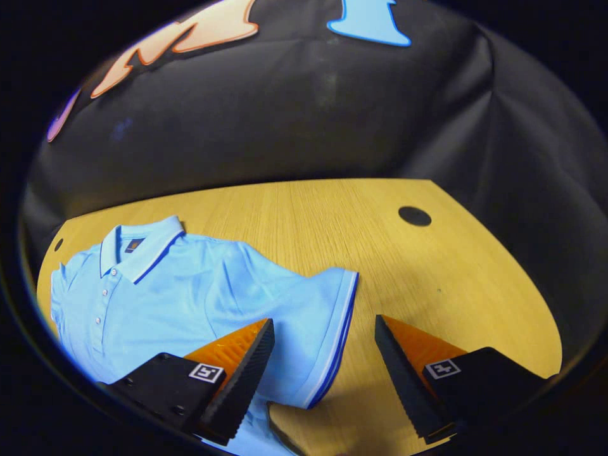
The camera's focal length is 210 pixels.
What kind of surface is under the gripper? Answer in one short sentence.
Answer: It is a light wood-look tabletop.
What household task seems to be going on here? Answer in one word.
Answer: Folding
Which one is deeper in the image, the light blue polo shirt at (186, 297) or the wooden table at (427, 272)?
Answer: the wooden table
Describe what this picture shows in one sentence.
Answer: A gripper with two orange and black fingers is held over a light blue polo shirt lying on a wood-look table, with a black sheet bearing colorful letters behind it.
